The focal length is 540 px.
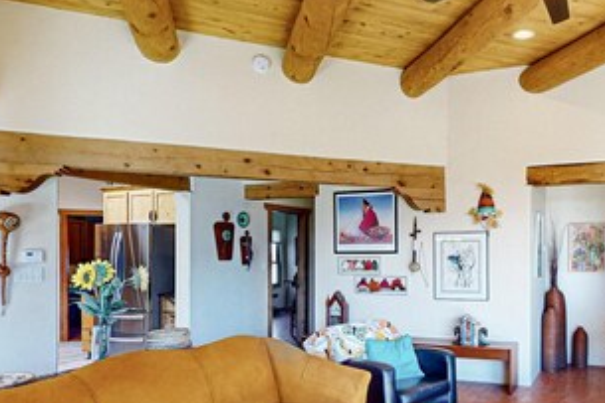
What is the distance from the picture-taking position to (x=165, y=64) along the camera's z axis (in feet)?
15.6

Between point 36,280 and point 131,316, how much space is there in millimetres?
1683

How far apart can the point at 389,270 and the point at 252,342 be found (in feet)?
8.55

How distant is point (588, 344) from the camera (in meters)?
6.09

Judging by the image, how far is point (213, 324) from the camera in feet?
20.7

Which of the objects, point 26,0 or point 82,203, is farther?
point 82,203

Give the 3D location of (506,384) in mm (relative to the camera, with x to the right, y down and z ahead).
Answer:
(2033, 1814, 4962)

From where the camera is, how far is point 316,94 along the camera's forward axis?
5.22 m

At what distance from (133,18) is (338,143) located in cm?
208

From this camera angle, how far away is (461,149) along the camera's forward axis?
5596 millimetres

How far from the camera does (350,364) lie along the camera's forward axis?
3751mm

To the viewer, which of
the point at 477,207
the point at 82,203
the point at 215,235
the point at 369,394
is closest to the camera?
the point at 369,394

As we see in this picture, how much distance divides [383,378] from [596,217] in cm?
414

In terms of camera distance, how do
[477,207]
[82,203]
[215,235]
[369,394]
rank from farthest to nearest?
[82,203], [215,235], [477,207], [369,394]

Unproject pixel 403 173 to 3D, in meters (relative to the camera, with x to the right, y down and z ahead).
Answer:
(1.06, -0.27, 5.46)

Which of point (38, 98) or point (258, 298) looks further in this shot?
point (258, 298)

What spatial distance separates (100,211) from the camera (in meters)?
8.06

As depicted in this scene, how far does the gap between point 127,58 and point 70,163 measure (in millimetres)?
978

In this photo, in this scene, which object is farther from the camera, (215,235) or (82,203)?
(82,203)

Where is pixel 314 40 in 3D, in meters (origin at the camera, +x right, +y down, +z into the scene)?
(0.12, -1.20, 4.24)

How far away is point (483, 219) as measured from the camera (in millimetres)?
5379

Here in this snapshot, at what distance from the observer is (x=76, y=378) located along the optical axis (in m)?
2.65

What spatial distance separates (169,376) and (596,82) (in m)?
4.71
